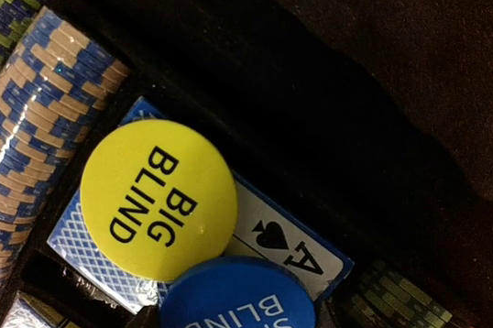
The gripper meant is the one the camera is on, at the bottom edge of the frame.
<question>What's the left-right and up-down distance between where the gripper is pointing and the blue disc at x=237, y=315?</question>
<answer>left: 0.0 cm and up: 0.7 cm</answer>
